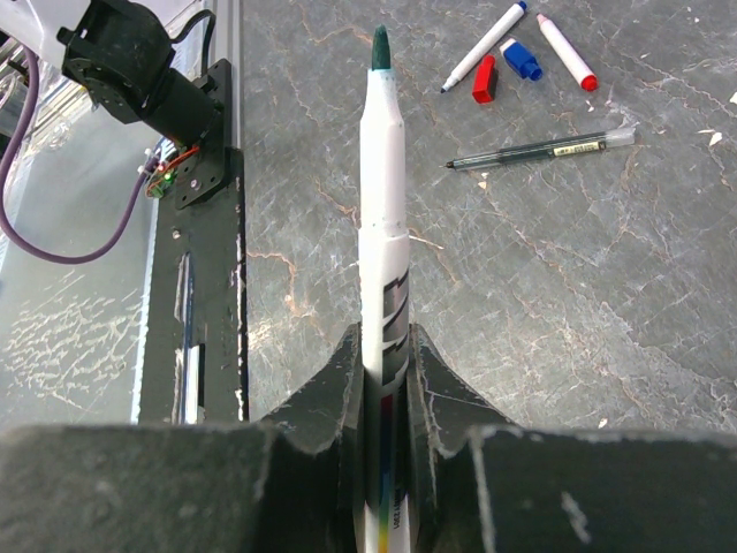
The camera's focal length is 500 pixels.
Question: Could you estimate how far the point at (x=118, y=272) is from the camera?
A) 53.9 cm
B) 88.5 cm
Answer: A

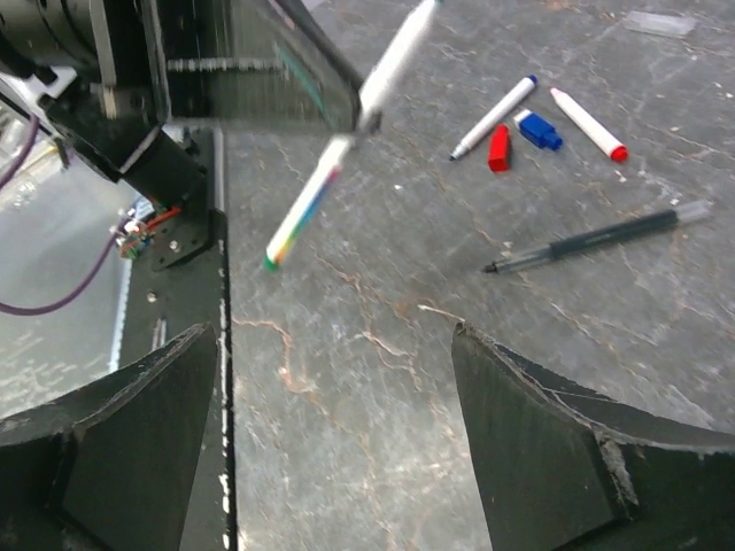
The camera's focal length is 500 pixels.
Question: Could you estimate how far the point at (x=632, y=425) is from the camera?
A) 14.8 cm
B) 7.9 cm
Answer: B

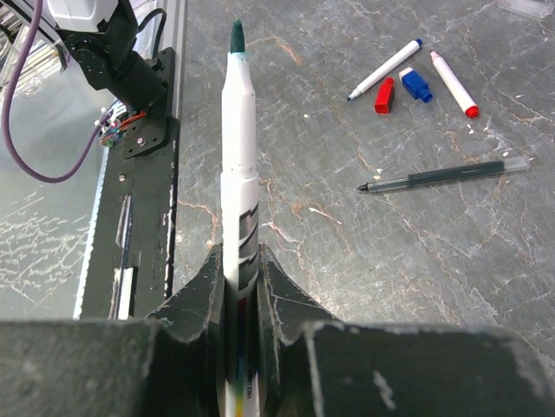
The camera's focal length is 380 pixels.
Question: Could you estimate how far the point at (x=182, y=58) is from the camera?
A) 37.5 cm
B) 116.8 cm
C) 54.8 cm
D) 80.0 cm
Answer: C

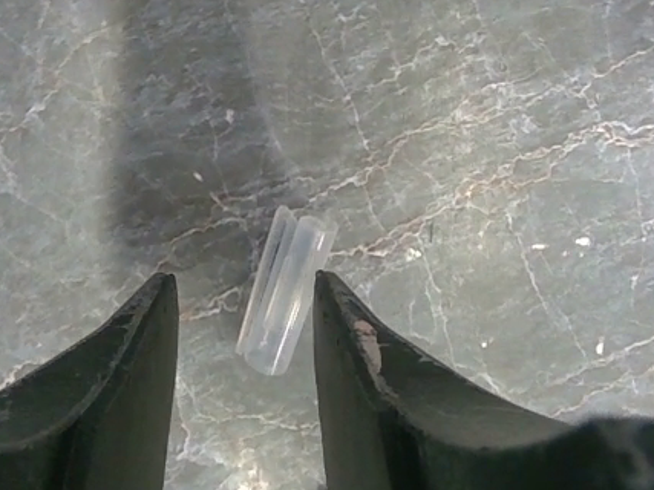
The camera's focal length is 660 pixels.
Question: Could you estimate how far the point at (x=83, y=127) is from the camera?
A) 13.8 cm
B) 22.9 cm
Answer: A

